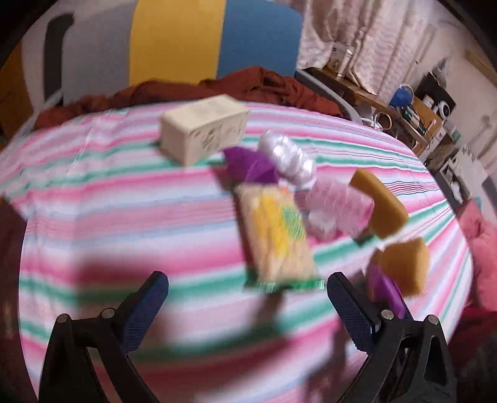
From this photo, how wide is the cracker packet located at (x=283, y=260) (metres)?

0.05 m or so.

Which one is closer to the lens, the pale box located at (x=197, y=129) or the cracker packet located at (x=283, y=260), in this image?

The cracker packet, I think.

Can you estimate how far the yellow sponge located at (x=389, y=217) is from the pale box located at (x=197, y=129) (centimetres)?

Best guess: 21 cm.

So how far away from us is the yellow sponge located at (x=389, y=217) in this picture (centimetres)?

16 cm.

